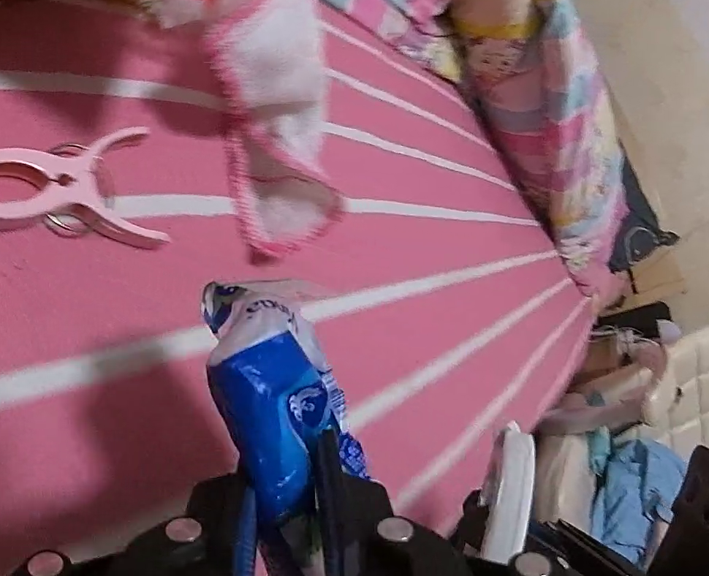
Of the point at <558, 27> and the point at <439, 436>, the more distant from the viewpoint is the point at <558, 27>.
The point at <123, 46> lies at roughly 19.3 centimeters from the camera.
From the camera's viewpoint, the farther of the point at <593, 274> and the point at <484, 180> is the point at <593, 274>.
